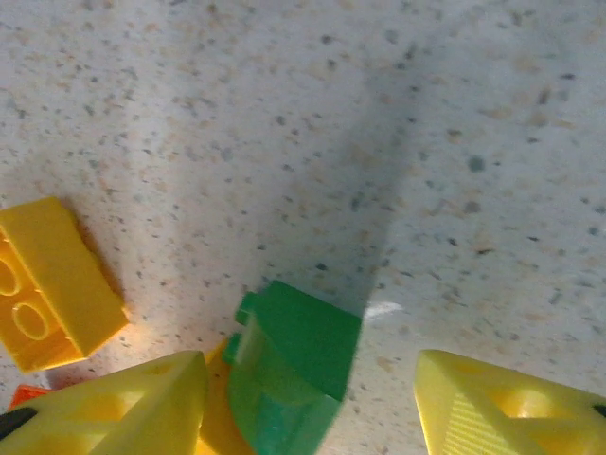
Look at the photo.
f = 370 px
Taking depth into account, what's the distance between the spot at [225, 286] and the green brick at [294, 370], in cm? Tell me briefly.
roughly 4.3 cm
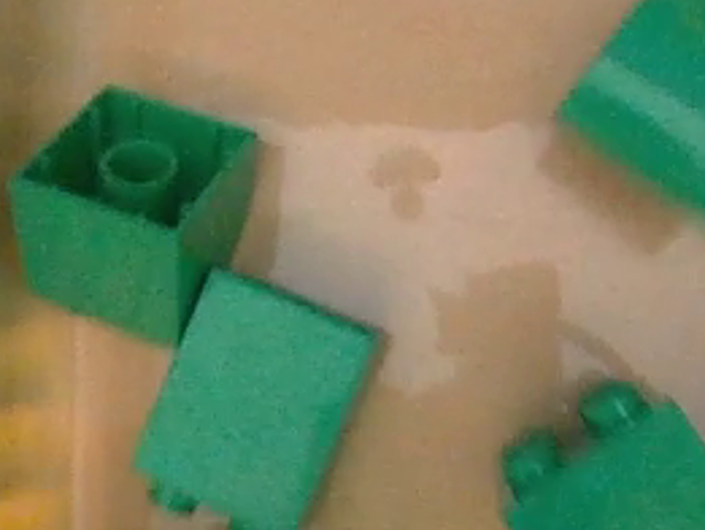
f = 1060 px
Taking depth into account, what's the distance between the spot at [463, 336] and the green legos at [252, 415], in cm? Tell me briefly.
roughly 4.1 cm
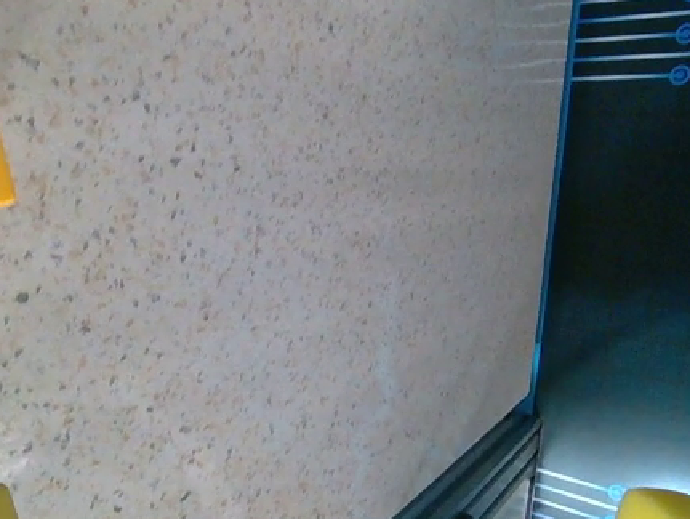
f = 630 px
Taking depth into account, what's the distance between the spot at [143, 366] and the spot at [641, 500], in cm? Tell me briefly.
roughly 17.0 cm
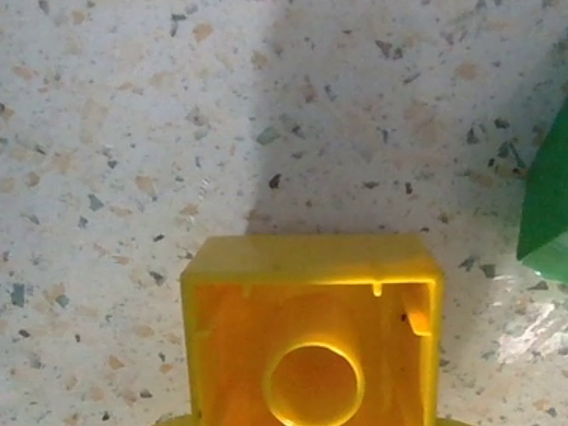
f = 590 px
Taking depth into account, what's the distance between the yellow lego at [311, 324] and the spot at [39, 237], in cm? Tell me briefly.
roughly 4.6 cm
